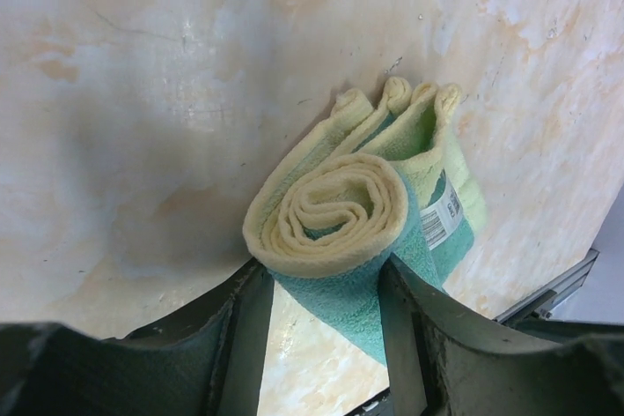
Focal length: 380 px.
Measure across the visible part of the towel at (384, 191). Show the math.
True span ≈ 9.9 cm
Edge pixels: (302, 303), (460, 89)
Apparent span = sqrt((460 - 302)^2 + (303 - 89)^2) = 266 px
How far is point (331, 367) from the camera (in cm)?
22.4
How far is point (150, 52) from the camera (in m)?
0.096
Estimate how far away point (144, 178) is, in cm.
10.8
